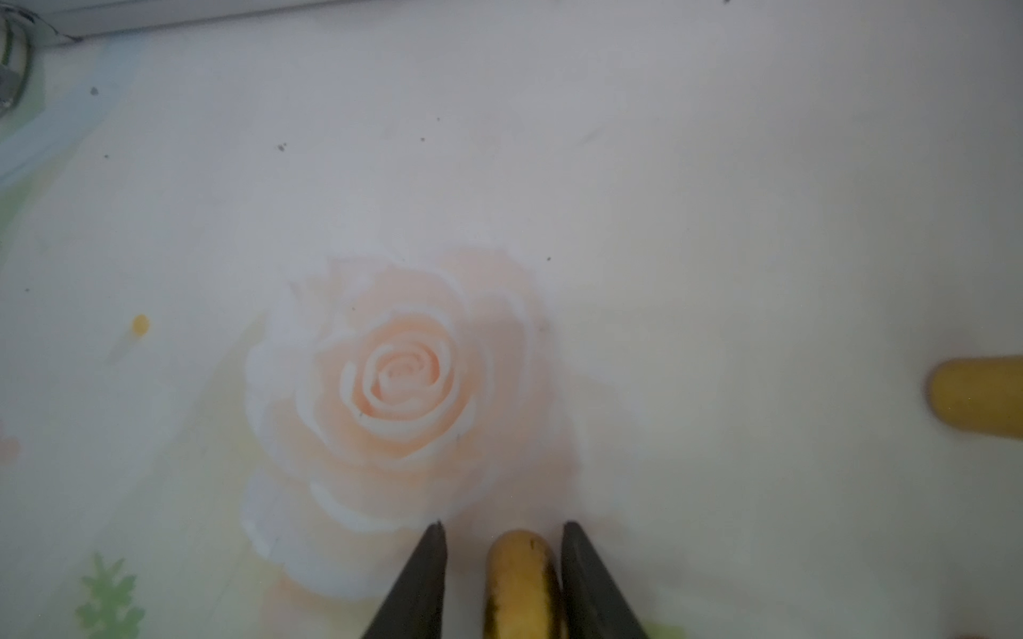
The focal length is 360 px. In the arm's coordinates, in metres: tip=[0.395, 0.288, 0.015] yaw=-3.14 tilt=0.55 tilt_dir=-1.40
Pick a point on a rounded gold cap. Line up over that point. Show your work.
Rounded gold cap: at (520, 580)
Where the gripper would land: (504, 538)
Offset right in the image ≈ 0.005 m
Offset up in the image ≈ -0.004 m
Image right, in the arm's axes = (cos(yaw), sin(yaw)) = (cos(-3.14), sin(-3.14)) = (-1.000, -0.002)
Image up, in the arm's axes = (-sin(yaw), cos(yaw)) = (0.002, -1.000)
Move = offset right × image right + offset up × image up = 0.005 × (-1.000, -0.002) + (-0.004) × (0.002, -1.000) = (-0.005, 0.004) m
Target = tip + move = (0.395, 0.288) + (-0.005, 0.004) = (0.390, 0.292) m
Length of the move = √((-0.005)² + 0.004²) = 0.006 m
Already lined up (within 0.02 m)? 0.006 < 0.02, so yes
